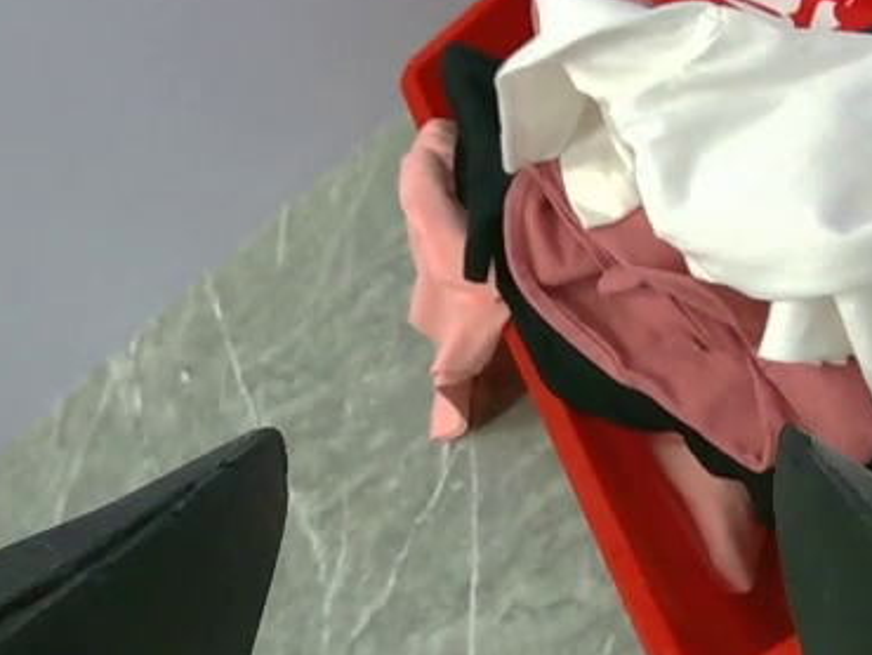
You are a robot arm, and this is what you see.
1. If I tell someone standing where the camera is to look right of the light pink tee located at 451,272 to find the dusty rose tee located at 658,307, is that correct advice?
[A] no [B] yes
B
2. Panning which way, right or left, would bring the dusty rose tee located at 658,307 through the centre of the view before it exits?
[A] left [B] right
B
